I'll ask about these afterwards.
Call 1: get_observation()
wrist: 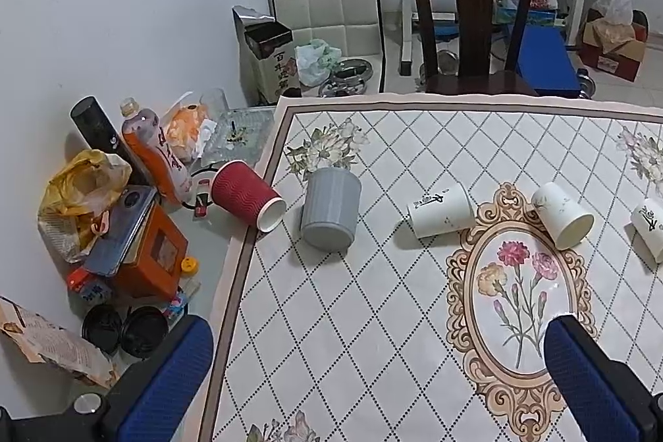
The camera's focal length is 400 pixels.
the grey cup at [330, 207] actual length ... 125 mm
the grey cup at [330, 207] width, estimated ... 80 mm
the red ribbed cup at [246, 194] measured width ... 74 mm
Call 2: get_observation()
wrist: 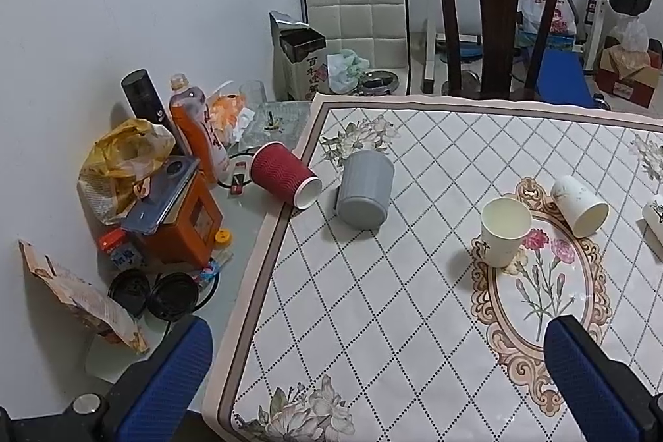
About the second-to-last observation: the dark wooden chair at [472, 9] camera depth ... 1201 mm
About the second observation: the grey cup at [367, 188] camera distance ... 593 mm
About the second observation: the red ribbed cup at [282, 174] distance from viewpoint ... 638 mm
